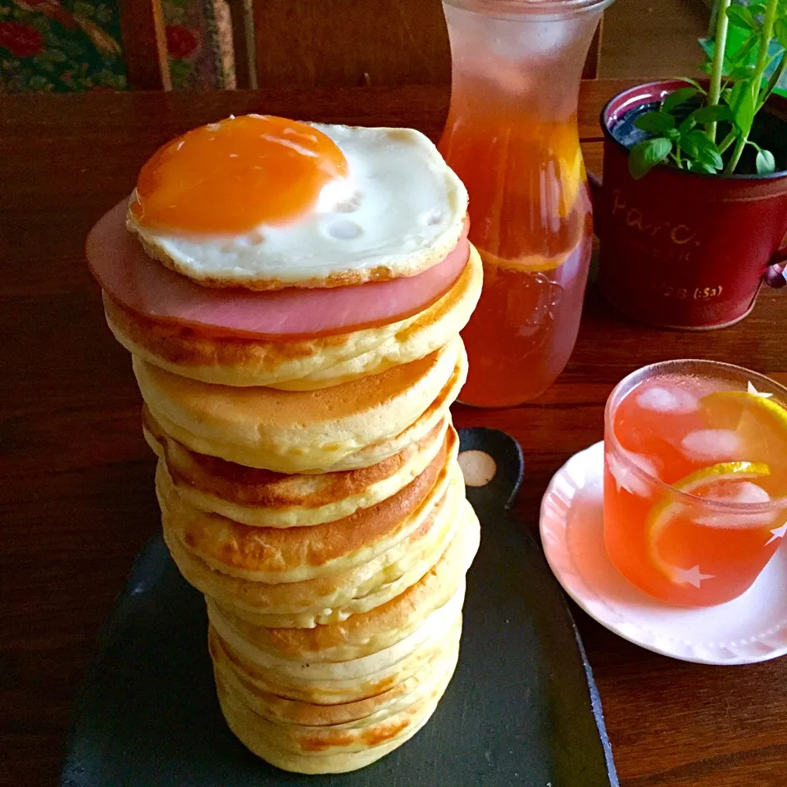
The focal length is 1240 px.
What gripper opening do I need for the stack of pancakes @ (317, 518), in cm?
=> ~9.5 cm.
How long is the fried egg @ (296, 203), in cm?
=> ~10.1 cm.
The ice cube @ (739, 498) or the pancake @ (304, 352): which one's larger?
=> The pancake.
